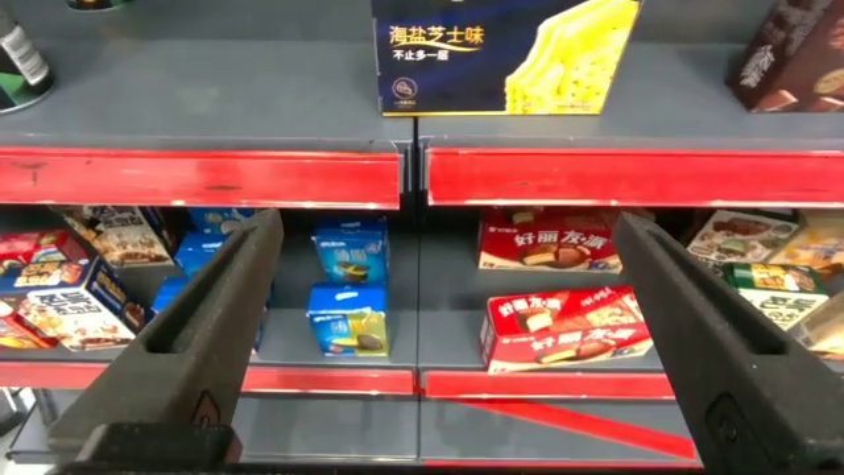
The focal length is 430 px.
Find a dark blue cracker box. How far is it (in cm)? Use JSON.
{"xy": [347, 308], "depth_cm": 53.4}
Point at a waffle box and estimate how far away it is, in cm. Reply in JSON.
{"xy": [479, 57], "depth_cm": 27.2}
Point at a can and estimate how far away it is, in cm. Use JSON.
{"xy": [28, 79], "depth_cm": 31.5}
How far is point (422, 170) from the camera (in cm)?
29.9
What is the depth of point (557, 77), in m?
0.28
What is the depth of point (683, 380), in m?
0.09
